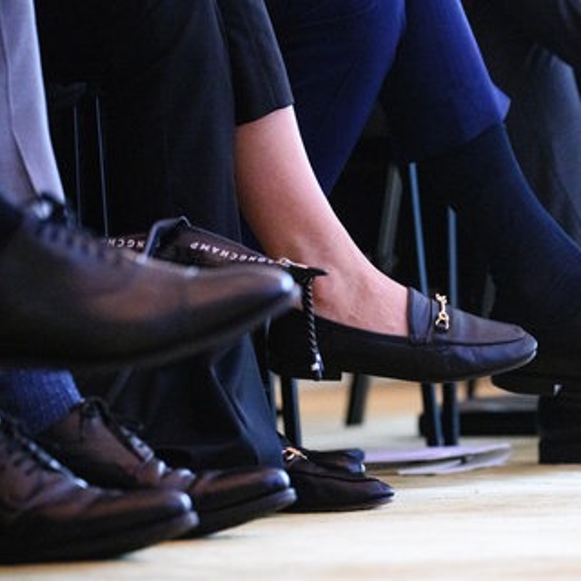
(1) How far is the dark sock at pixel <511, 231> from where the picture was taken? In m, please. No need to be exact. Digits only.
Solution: 2.5
